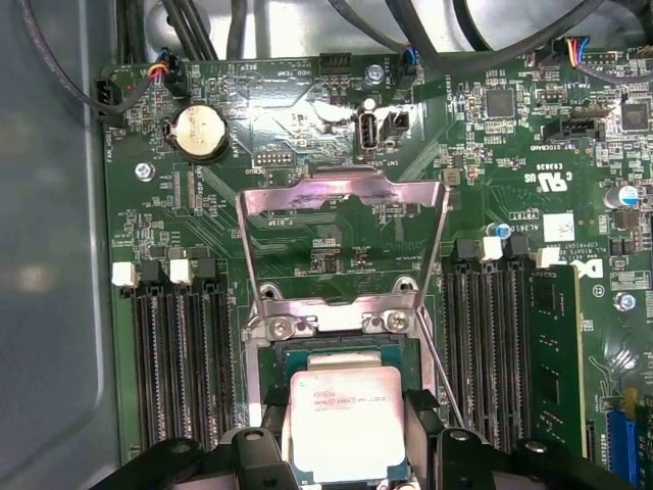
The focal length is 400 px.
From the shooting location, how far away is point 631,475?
161 mm

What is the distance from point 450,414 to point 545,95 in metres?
0.140

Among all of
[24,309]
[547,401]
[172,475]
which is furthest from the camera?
[547,401]

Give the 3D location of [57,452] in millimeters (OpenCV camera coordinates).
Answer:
(-87, 65, 129)

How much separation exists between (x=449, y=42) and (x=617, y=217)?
106mm

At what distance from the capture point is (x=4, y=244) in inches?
4.36

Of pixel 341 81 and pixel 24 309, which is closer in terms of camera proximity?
pixel 24 309

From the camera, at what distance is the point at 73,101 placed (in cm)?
14.7

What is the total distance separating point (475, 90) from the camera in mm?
168

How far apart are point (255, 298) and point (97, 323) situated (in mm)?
63

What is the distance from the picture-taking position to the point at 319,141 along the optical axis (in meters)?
0.165

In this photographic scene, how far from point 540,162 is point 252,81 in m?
0.125

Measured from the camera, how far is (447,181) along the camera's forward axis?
0.166m

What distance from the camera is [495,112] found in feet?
0.550

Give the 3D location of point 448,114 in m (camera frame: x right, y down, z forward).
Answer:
(0.051, -0.056, 0.168)

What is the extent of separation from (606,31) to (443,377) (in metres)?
0.173

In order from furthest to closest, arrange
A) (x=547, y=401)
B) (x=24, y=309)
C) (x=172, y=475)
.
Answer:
(x=547, y=401) → (x=24, y=309) → (x=172, y=475)

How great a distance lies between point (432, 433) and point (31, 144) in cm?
14.8

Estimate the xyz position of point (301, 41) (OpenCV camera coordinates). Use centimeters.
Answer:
(-1.1, -9.3, 17.9)

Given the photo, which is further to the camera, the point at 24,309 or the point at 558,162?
the point at 558,162

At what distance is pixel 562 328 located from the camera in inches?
5.59

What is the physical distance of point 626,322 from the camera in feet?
0.557

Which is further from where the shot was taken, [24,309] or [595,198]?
[595,198]
